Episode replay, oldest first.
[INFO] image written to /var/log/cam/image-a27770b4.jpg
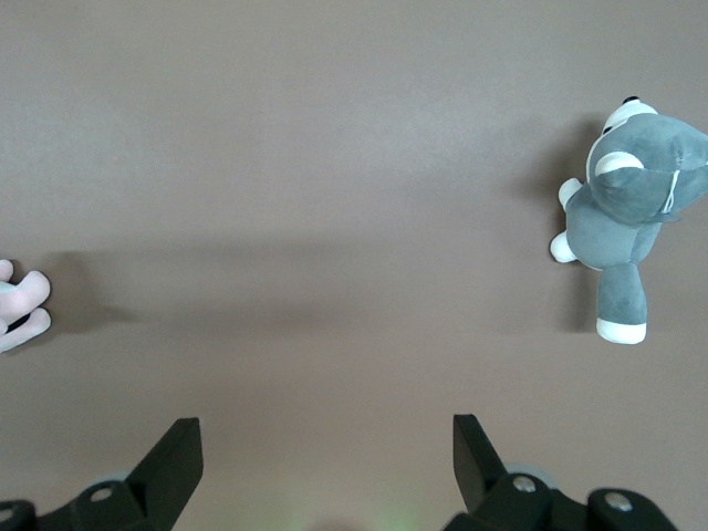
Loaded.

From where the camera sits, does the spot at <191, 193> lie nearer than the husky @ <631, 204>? No.
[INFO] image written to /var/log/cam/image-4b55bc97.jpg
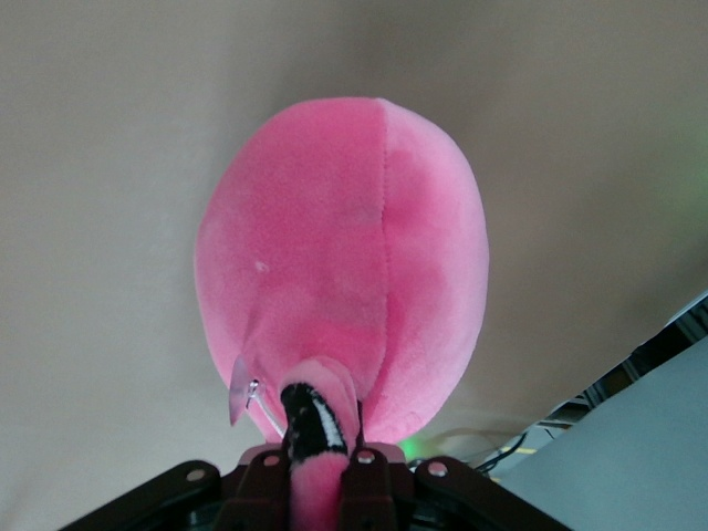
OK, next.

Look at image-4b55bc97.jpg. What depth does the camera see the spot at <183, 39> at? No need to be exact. 38 centimetres.
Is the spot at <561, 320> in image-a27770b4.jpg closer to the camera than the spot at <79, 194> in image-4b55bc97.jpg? No.
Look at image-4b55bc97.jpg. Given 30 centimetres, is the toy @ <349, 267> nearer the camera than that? Yes.
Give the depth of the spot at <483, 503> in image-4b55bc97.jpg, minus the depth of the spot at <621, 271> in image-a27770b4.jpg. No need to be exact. -41 centimetres.
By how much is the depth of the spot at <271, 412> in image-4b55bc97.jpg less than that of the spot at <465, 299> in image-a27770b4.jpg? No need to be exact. 44 centimetres.
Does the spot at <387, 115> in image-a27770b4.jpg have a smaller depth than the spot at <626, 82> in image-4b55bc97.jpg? No.
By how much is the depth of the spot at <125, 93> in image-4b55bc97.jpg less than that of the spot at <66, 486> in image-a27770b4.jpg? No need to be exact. 27 centimetres.
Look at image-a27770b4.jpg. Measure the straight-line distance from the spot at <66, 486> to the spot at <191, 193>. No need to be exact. 52 centimetres.
